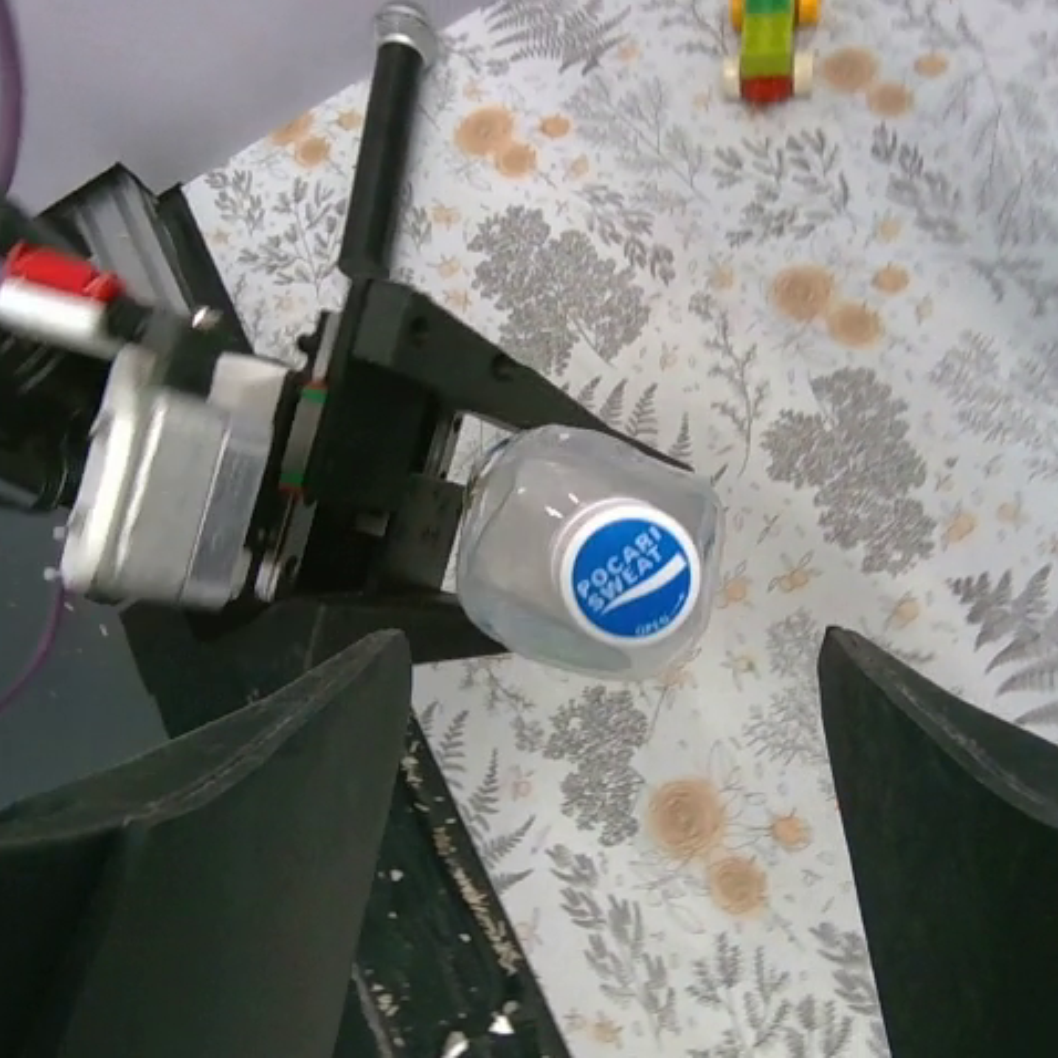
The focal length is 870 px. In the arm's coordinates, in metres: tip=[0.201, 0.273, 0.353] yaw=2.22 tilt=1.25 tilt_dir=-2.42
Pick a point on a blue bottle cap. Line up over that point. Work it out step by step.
Blue bottle cap: pixel (629, 569)
Going straight down, the gripper lands at: (746, 799)
Offset right in the picture ≈ -0.002 m
Offset up in the picture ≈ 0.023 m
Picture right, in the arm's axes = (cos(yaw), sin(yaw)) = (cos(2.22), sin(2.22)) = (-0.605, 0.797)
Picture up, in the arm's axes = (-sin(yaw), cos(yaw)) = (-0.797, -0.605)
Move = offset right × picture right + offset up × picture up = -0.002 × (-0.605, 0.797) + 0.023 × (-0.797, -0.605) = (-0.017, -0.016) m
New position = tip + move = (0.201, 0.273) + (-0.017, -0.016) = (0.184, 0.257) m
Length of the move = √((-0.017)² + (-0.016)²) = 0.023 m
Already lined up (within 0.02 m)? 0.023 ≥ 0.02, so no
